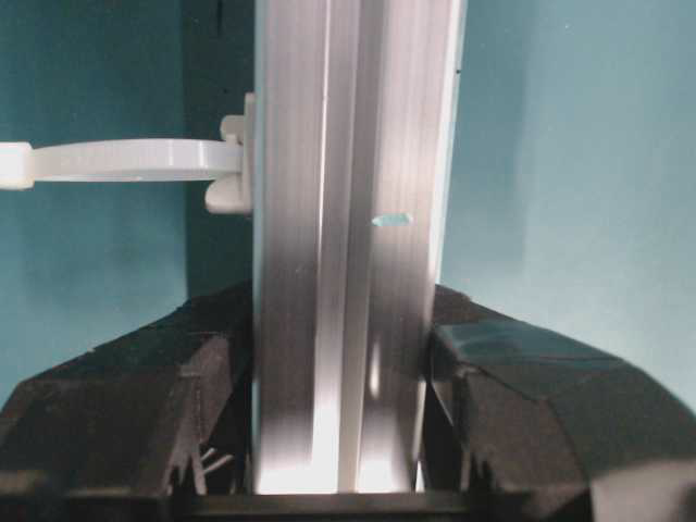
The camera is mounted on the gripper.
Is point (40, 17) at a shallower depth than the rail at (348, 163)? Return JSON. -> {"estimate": false}
